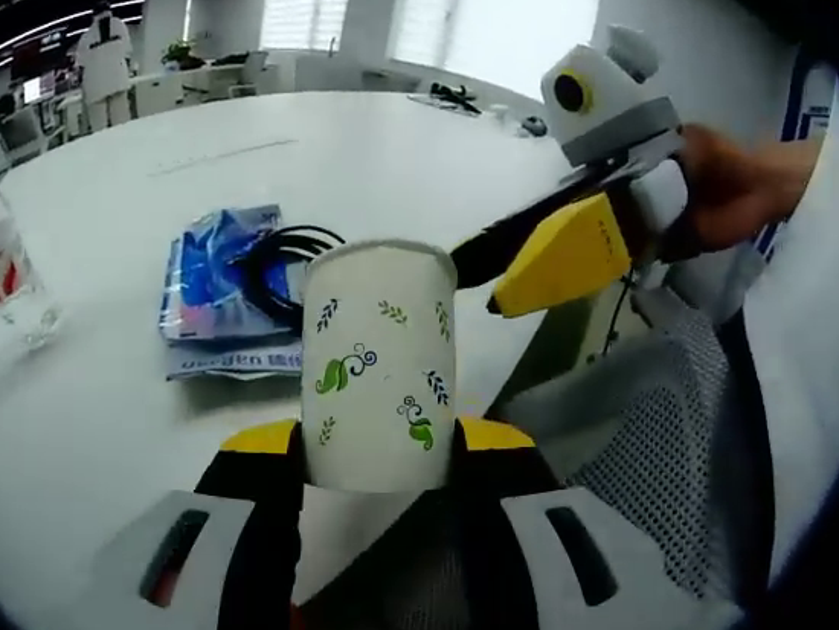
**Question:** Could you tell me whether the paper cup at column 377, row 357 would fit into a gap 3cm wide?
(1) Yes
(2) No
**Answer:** (2)

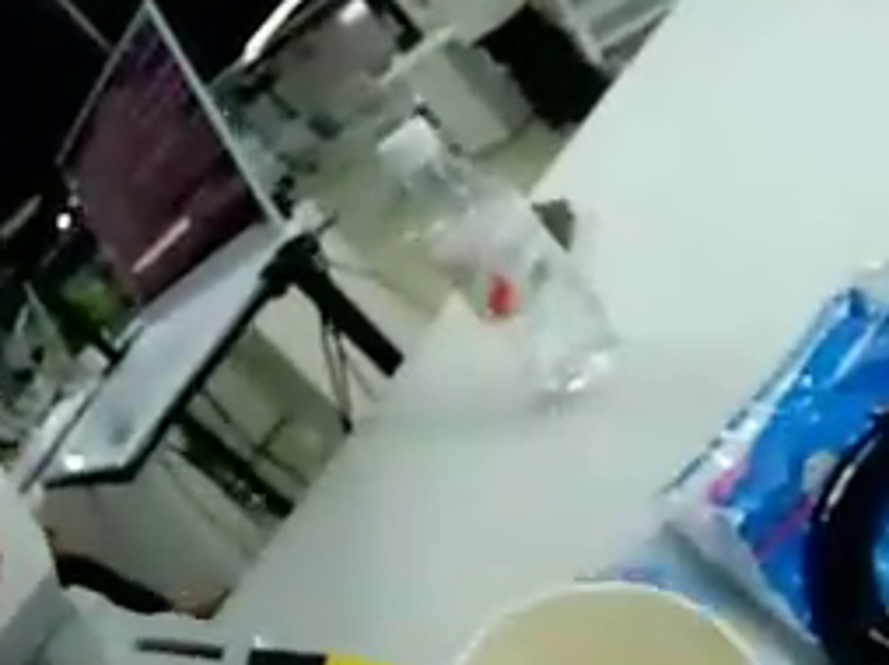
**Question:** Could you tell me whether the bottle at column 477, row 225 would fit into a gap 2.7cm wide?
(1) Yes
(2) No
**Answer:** (2)

